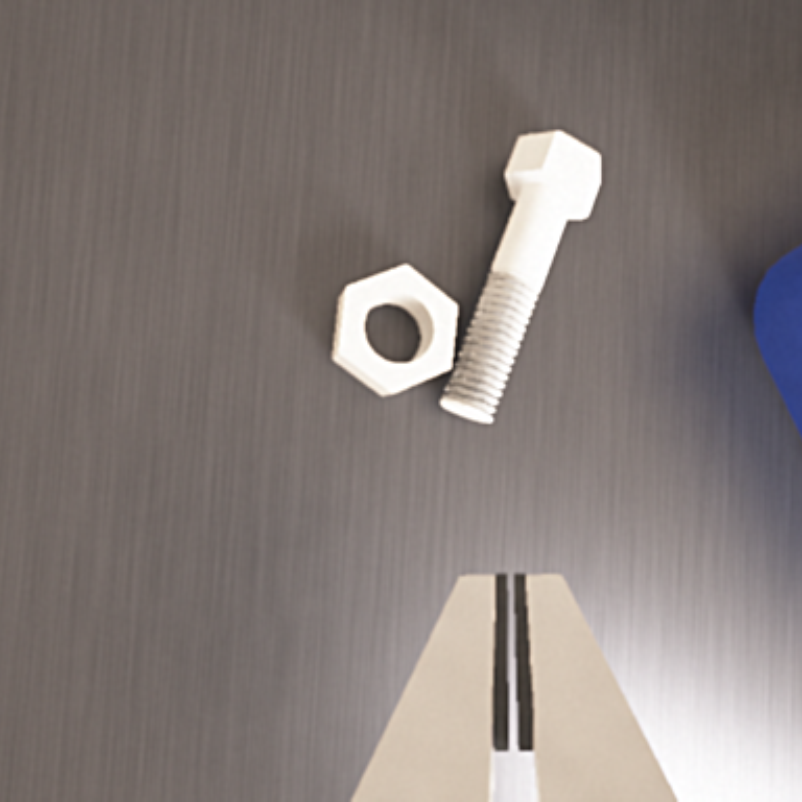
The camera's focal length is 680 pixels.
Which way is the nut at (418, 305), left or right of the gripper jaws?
left
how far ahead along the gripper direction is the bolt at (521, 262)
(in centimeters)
roughly 13.5 centimeters
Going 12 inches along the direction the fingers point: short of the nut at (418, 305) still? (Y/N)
N
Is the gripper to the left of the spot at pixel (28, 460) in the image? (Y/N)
N
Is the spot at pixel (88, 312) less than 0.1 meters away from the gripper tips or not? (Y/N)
N
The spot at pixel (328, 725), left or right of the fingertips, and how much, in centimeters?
left 6.2 centimeters
